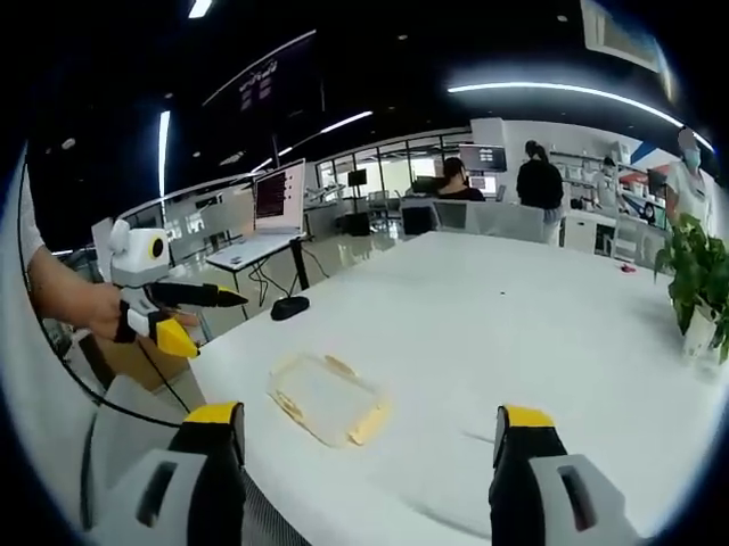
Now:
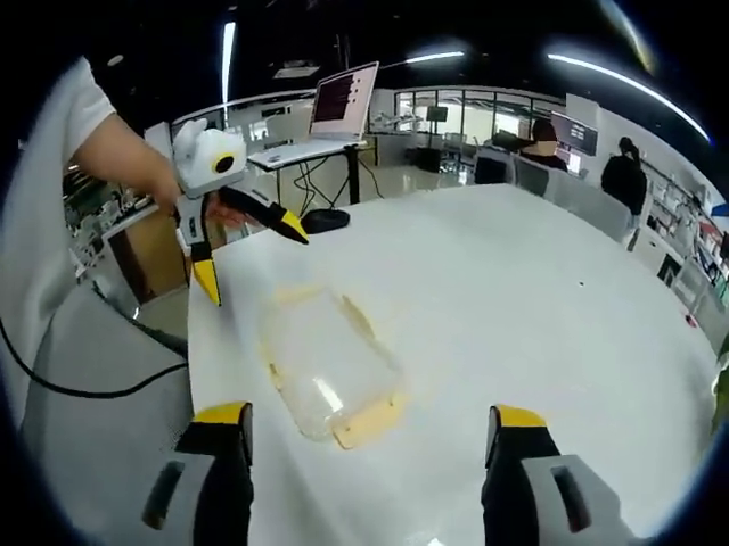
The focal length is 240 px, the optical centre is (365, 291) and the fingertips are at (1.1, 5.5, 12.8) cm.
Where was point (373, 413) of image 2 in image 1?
[372, 417]
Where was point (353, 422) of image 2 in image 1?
[359, 426]
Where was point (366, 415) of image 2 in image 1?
[367, 420]
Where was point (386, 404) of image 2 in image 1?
[375, 409]
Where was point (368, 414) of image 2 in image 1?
[369, 419]
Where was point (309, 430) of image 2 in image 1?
[332, 442]
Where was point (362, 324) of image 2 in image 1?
[344, 369]
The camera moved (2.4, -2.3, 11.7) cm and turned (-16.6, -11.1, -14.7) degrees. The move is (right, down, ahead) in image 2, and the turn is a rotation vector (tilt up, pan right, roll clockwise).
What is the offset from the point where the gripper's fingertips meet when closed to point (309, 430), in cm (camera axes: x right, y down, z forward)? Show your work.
Same point in image 1: (332, 442)
Lens distortion: too large to triangulate
Depth ≈ 17.2 cm
Right of the camera ≈ -4.7 cm
Down from the camera ≈ 11.6 cm
Offset = (right, down, depth) - fingertips = (-4.7, 11.6, 17.2) - (1.1, 5.5, 12.8) = (-5.8, 6.1, 4.4) cm
Between the fingers? no
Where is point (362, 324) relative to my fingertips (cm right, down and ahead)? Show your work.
Same point in image 1: (344, 369)
Lens distortion: too large to triangulate
Depth ≈ 24.1 cm
Right of the camera = (x - centre x) × depth / focal length = (362 - 365) × 24.1 / 240 = -0.3 cm
Down from the camera = (y - centre y) × depth / focal length = (324 - 291) × 24.1 / 240 = 3.3 cm
Offset = (right, down, depth) - fingertips = (-0.3, 3.3, 24.1) - (1.1, 5.5, 12.8) = (-1.4, -2.2, 11.3) cm
Between the fingers? no
